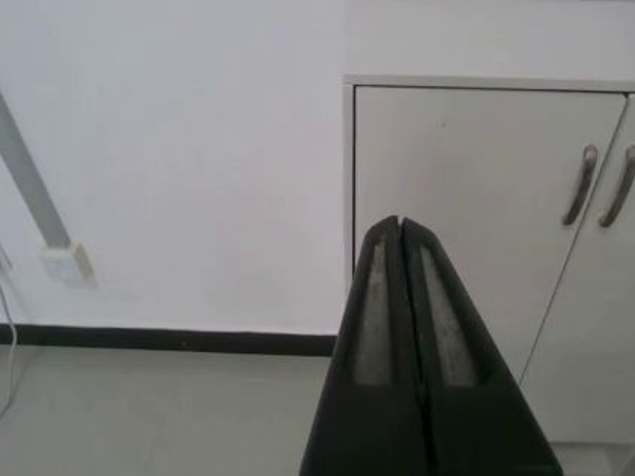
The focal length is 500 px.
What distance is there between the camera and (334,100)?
0.732 metres

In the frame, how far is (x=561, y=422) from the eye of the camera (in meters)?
0.767

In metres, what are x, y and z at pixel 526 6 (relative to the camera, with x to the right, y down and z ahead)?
(0.261, -0.288, 0.603)

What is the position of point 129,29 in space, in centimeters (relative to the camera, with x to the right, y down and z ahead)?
(-26.0, -29.1, 72.1)

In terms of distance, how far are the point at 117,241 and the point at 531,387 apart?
77.8 cm

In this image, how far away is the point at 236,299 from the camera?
1049 mm

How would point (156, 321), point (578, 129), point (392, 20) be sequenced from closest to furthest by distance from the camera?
1. point (578, 129)
2. point (392, 20)
3. point (156, 321)

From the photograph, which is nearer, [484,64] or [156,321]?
[484,64]

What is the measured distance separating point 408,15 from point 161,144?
45.4cm

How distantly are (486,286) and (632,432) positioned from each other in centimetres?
46.5

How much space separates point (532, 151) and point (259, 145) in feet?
1.523

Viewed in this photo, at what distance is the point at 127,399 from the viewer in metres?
1.082

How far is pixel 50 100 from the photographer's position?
0.802 meters

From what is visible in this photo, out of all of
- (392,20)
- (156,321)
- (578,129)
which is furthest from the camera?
(156,321)

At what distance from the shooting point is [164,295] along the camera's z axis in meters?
1.058

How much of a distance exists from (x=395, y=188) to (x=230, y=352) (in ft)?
2.533

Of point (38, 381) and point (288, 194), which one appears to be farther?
point (38, 381)

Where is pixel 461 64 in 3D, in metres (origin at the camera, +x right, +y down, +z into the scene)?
(0.133, -0.160, 0.450)

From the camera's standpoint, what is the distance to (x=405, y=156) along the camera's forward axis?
479 mm

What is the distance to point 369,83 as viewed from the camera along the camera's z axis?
43.6cm

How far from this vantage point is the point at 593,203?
0.495m

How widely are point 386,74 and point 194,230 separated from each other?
597 mm

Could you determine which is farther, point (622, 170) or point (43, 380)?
point (43, 380)
